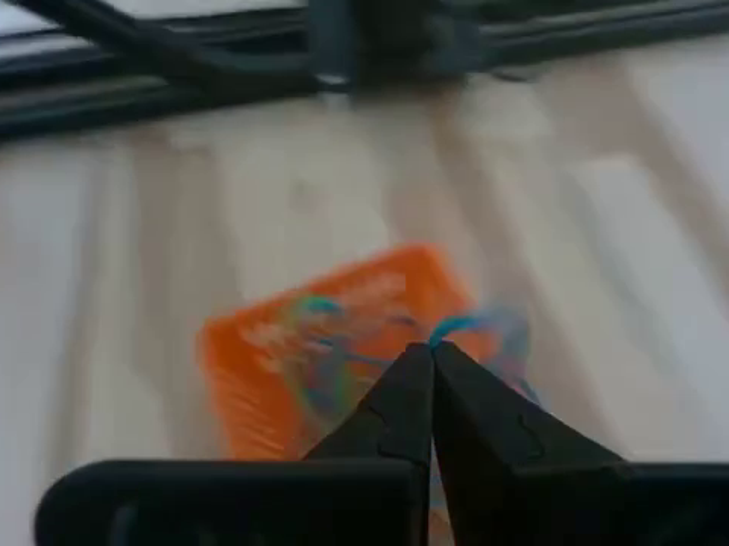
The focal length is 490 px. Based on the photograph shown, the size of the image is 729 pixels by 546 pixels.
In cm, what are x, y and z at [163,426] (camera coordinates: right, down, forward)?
(-9.9, 7.6, 24.5)

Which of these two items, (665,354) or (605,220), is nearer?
(665,354)

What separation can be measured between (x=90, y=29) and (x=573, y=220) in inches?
12.48

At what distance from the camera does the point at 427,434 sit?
0.216 feet

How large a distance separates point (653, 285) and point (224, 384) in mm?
237

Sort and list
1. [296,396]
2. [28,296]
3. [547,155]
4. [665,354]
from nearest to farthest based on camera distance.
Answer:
[296,396] < [665,354] < [28,296] < [547,155]

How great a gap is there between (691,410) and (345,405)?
17.2 cm

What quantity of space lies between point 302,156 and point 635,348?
233mm

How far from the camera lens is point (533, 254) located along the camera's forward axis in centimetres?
28.7

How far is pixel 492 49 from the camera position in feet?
1.181

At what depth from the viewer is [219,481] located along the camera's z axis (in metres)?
0.035

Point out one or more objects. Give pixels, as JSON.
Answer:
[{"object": "blue band", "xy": [480, 322]}]

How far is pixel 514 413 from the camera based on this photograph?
7.0 cm

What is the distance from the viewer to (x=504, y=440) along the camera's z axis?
0.063 metres

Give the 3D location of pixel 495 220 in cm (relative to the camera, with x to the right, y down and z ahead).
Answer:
(8.1, -3.2, 30.0)

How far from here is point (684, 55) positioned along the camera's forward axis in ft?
1.226

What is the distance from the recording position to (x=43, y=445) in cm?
24.3

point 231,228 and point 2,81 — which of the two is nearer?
point 231,228
